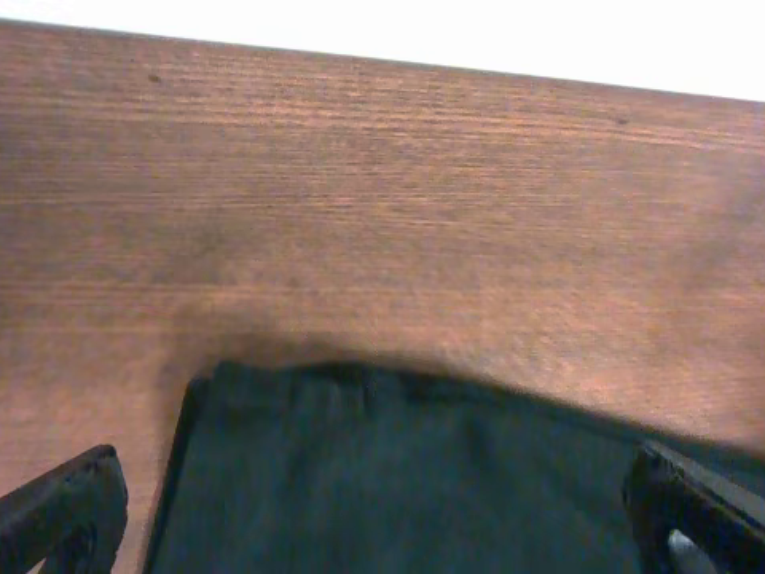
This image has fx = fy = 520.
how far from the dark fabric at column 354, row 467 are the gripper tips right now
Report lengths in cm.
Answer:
7.4 cm.
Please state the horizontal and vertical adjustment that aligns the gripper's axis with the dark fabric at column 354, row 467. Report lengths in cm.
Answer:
Left: 0.7 cm, down: 5.2 cm.
